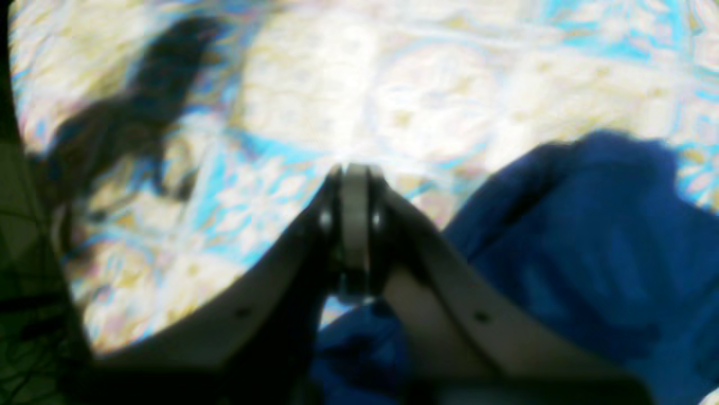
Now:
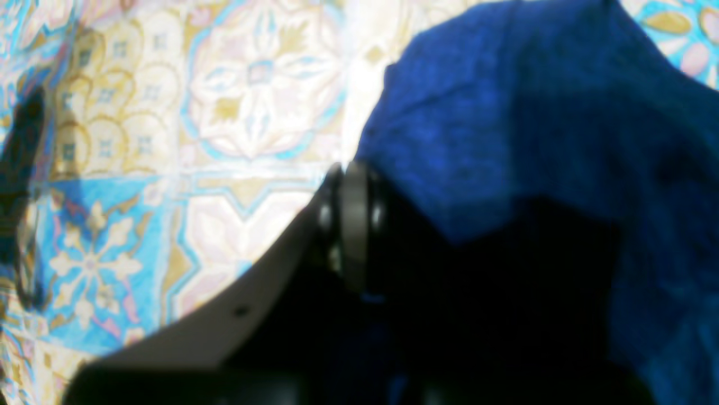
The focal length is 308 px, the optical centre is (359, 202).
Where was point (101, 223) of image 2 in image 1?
[274, 175]
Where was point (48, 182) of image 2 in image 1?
[222, 128]
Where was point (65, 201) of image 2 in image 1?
[241, 149]
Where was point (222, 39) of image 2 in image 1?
[411, 64]
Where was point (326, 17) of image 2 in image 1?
[492, 77]
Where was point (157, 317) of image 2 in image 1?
hidden
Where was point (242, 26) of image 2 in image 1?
[426, 61]
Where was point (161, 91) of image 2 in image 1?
[347, 87]
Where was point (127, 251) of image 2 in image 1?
[294, 201]
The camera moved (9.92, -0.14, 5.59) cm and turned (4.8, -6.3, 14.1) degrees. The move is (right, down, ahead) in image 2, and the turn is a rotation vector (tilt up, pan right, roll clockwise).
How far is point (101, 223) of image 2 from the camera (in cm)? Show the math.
Match in image 1: (274, 175)
Lens distortion: small
Without the rotation = (274, 175) rotated by (-4.8, 6.3, -14.1) degrees = (309, 218)
Shift in x = 309 - 101 = 208 px
Pixels from centre = 309 - 359 = -50 px
Depth = (focal length × move right - pixels from centre × move ahead) / shift = (308 × 9.92 - (-50) × 5.59) / 208 = (3055.36 - (-279.5)) / 208 = 3334.86 / 208 = 16.0 cm
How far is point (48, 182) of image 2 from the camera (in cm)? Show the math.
Match in image 1: (222, 128)
Lens distortion: small
Without the rotation = (222, 128) rotated by (-4.8, 6.3, -14.1) degrees = (252, 187)
Shift in x = 252 - 48 = 204 px
Pixels from centre = 252 - 359 = -107 px
Depth = (focal length × move right - pixels from centre × move ahead) / shift = (308 × 9.92 - (-107) × 5.59) / 204 = (3055.36 - (-598.13)) / 204 = 3653.49 / 204 = 17.9 cm
